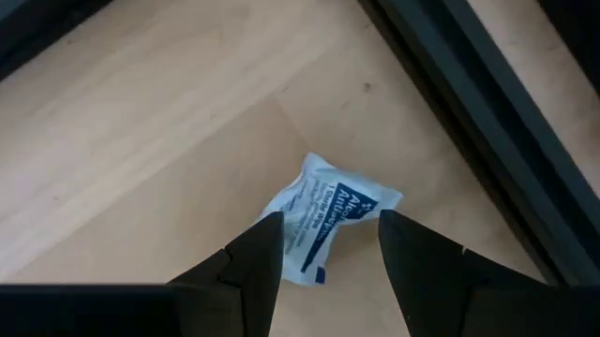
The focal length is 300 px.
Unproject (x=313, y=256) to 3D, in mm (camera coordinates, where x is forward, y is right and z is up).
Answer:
(119, 5, -34)

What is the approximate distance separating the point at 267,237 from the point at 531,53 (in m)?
0.131

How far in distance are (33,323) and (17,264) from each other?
139 millimetres

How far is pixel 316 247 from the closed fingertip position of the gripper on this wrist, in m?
0.016

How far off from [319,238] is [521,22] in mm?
121

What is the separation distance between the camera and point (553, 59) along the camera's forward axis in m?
0.124

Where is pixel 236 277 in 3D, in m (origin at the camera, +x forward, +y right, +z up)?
(0.060, -0.013, -0.021)

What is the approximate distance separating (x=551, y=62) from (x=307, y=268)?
0.430ft

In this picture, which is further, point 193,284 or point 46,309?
point 193,284

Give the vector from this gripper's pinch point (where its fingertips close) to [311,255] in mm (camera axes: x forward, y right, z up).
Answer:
(10, -6, -15)

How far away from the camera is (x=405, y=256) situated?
0.276 ft

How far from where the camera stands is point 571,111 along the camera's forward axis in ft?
0.412

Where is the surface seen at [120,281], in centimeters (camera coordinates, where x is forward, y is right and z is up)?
(13.5, -8.0, -5.0)

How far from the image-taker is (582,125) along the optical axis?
4.95 inches

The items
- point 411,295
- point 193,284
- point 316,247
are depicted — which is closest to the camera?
point 193,284

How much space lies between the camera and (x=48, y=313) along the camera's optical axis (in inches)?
1.41

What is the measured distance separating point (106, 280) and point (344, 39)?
0.487 ft

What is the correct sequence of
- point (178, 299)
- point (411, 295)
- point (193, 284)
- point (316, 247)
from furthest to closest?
point (316, 247)
point (411, 295)
point (193, 284)
point (178, 299)

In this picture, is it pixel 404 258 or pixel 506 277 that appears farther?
pixel 404 258

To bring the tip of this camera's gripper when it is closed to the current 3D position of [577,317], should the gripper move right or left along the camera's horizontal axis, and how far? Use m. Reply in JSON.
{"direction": "right", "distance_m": 0.024}

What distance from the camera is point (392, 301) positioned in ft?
0.459

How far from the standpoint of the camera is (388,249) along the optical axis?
0.096 metres

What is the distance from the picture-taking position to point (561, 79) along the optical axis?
125mm

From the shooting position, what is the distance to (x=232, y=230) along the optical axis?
134 millimetres

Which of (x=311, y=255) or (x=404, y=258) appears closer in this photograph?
(x=404, y=258)
